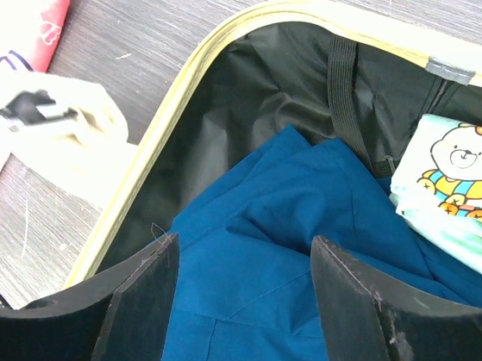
Prompt: The blue garment at (279, 276) is the goal: which vertical direction on screen gets the bear-print pale cloth at (460, 194) there?
Response: down

Prompt: When the blue garment at (279, 276) is moved to the bear-print pale cloth at (460, 194), does it go right or left in the photo?
Response: right

